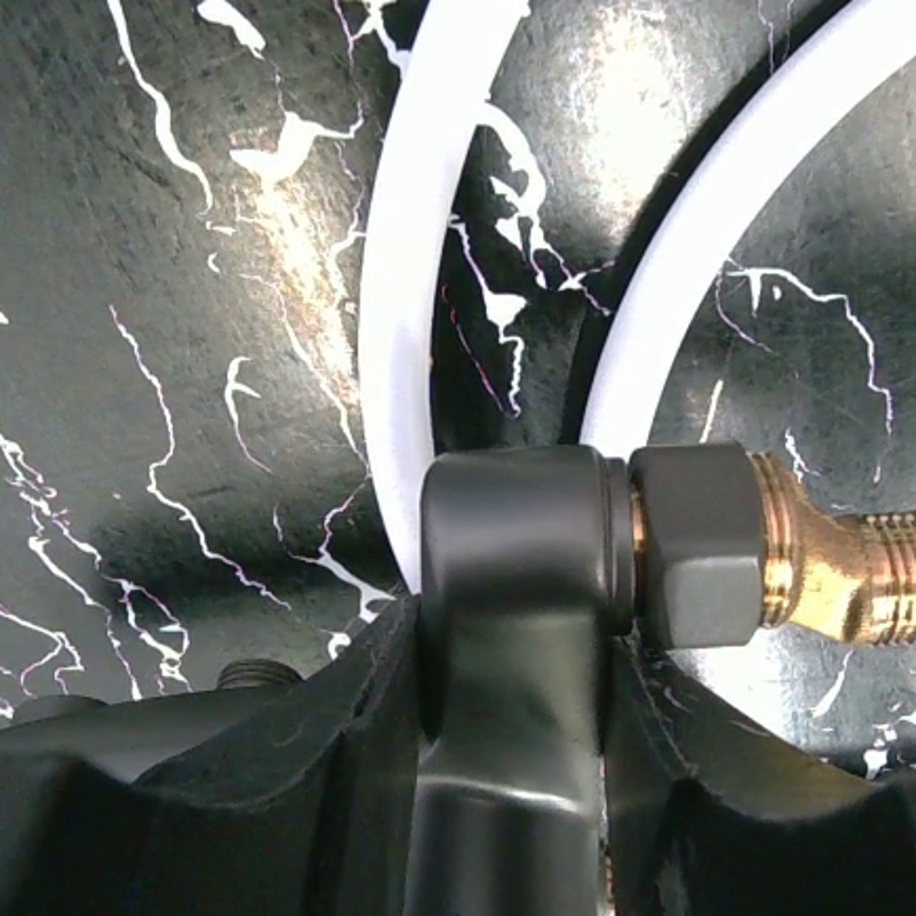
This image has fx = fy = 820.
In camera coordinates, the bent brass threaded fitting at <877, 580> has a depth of 11.4 cm.
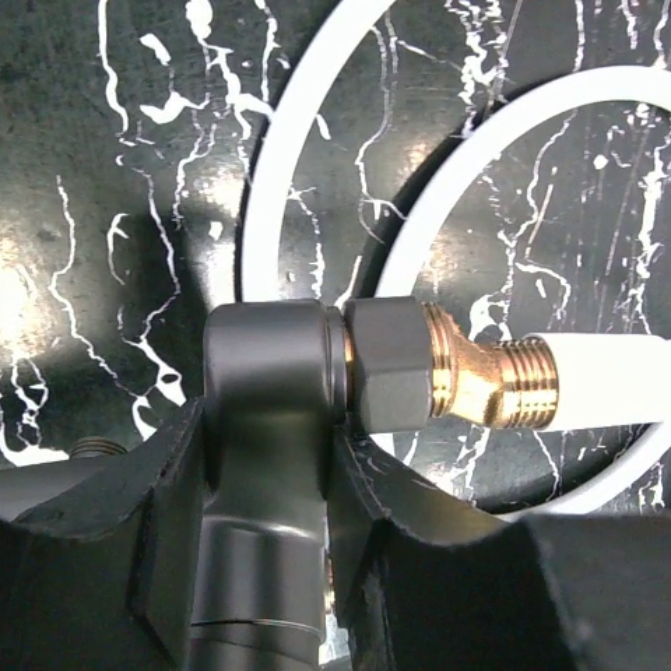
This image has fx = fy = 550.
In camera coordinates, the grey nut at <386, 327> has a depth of 11.0 cm.
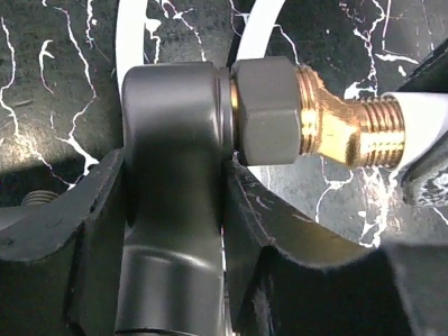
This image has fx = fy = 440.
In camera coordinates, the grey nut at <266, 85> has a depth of 10.9 cm.
